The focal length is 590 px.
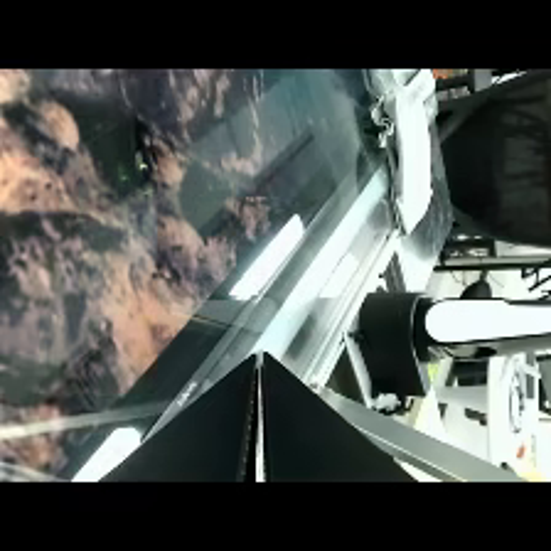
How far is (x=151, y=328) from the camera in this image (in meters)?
0.466

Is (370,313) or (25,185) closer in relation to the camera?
(25,185)

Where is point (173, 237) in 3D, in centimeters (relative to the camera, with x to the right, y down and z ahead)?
(-6.9, -4.0, 49.1)

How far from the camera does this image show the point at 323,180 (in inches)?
28.50

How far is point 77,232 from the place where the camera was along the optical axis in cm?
40.7

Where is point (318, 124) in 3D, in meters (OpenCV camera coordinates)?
(0.075, -0.194, 0.713)

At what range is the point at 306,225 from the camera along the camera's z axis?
0.688 meters

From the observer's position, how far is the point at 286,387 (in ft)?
0.471

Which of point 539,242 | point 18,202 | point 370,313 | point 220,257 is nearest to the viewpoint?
point 18,202

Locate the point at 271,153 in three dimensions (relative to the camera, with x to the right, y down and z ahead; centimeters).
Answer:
(1.6, -13.8, 62.3)

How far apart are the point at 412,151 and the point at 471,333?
334mm

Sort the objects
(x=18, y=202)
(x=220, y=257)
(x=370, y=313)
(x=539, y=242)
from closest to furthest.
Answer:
(x=18, y=202)
(x=220, y=257)
(x=370, y=313)
(x=539, y=242)

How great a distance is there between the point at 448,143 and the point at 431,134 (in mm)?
661

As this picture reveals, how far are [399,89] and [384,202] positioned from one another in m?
0.163

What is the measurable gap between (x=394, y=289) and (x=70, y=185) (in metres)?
0.605

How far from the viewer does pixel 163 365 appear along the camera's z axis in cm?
48.1

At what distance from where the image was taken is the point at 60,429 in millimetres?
391

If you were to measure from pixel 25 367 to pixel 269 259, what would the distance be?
1.005 ft

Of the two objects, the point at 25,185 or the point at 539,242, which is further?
the point at 539,242

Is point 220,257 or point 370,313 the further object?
point 370,313

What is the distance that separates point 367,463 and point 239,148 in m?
0.493

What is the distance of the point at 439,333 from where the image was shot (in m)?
0.707

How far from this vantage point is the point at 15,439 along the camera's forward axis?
138mm
